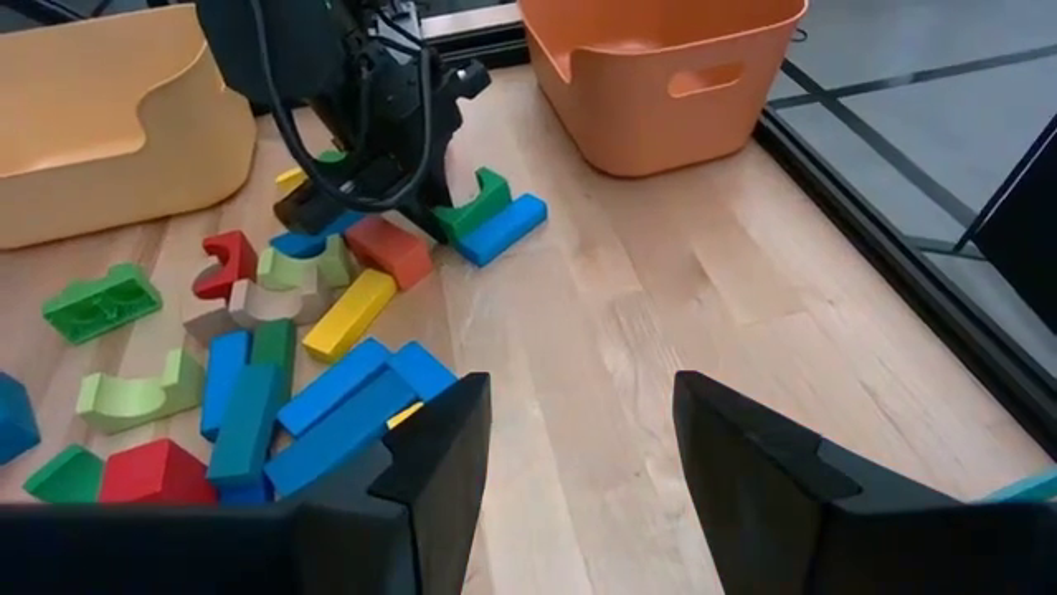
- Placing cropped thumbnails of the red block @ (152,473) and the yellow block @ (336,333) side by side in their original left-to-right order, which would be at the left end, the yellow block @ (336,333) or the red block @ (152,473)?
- the red block
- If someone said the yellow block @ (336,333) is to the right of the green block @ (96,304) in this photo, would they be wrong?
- no
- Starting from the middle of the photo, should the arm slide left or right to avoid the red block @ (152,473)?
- right
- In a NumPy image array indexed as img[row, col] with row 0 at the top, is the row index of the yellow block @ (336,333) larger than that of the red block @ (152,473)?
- no
